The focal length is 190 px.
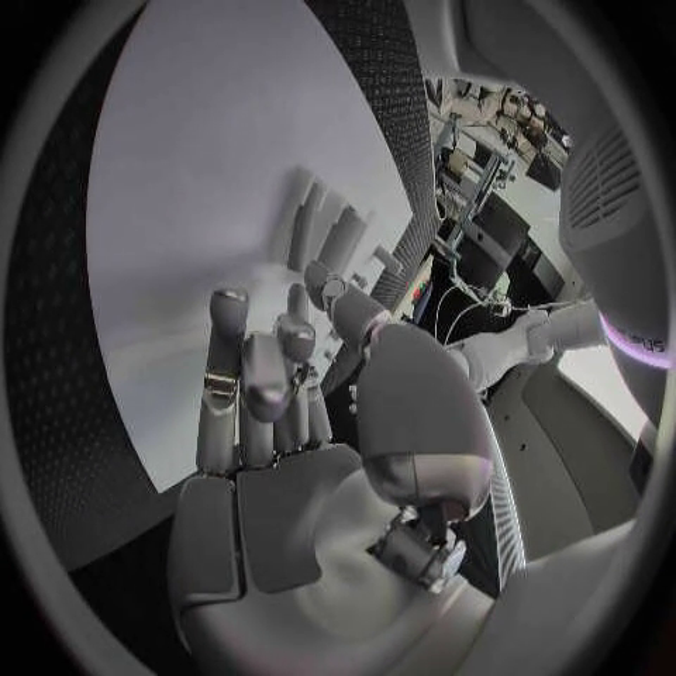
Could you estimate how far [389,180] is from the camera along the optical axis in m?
0.185

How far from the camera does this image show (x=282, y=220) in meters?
0.119

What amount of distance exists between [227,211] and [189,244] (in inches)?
0.99

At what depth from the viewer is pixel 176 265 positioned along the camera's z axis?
0.078m

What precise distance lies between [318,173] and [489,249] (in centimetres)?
124.5

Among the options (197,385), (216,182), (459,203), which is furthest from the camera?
(459,203)

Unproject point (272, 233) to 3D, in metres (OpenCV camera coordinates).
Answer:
(-0.042, -0.057, 0.119)

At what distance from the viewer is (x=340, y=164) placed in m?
0.123

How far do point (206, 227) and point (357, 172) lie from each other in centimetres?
12.8

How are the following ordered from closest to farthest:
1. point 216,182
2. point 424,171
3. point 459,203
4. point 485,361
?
point 216,182
point 424,171
point 485,361
point 459,203

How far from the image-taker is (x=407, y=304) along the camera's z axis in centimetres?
146.0

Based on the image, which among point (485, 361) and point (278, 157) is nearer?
point (278, 157)

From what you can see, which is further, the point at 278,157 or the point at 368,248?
the point at 368,248

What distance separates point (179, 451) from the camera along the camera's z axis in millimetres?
154

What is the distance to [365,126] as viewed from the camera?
11.4 centimetres

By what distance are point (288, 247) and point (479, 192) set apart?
1316 mm

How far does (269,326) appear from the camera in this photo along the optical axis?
176 millimetres

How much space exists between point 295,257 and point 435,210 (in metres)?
0.486

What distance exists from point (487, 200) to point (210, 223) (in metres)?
1.456

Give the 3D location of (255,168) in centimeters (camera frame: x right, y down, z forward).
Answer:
(-4.3, -7.4, 8.3)

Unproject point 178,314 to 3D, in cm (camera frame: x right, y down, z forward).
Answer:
(-9.7, -1.1, 9.3)

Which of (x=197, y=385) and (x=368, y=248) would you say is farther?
(x=368, y=248)

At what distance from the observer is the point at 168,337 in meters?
0.093
